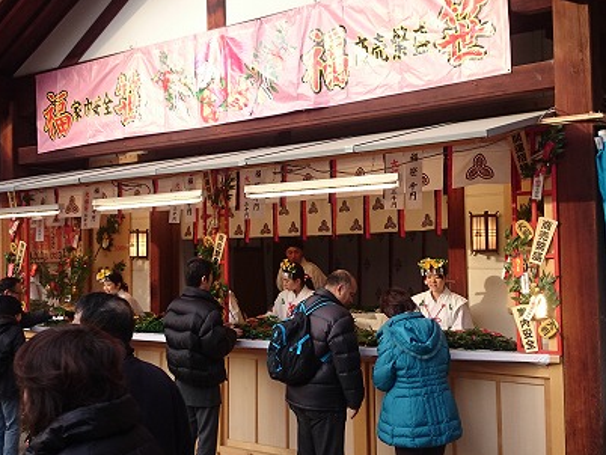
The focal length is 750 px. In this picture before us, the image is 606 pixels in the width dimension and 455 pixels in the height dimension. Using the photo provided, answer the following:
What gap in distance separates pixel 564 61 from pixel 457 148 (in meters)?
1.26

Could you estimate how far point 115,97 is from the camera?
8.90 m

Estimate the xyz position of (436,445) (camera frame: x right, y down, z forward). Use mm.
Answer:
(970, 1584, 5412)

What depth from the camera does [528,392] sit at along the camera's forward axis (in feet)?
19.3

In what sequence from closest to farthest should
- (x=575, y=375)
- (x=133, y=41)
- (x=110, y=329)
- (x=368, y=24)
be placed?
(x=110, y=329), (x=575, y=375), (x=368, y=24), (x=133, y=41)

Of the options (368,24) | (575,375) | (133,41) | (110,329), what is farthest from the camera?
(133,41)

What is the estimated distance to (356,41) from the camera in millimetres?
6980

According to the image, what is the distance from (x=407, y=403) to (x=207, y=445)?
2043 mm

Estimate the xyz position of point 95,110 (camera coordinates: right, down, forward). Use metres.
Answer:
(-2.52, -1.42, 9.07)

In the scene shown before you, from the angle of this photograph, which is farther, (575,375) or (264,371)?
(264,371)

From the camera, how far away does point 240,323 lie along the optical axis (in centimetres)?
803

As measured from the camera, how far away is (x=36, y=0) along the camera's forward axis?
30.2 ft

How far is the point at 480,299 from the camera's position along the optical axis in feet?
27.2

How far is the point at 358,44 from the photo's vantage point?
6972mm

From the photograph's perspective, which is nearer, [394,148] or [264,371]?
[394,148]

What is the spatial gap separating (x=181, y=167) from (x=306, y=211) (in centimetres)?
216

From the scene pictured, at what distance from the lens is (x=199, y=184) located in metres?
8.34

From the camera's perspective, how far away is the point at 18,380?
7.99 ft

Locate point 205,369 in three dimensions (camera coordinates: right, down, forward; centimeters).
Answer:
(-84, 123, 642)

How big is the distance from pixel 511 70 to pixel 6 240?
7.75 meters

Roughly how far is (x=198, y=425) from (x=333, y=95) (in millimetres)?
3297

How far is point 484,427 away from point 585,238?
5.75 ft

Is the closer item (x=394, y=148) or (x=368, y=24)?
(x=394, y=148)
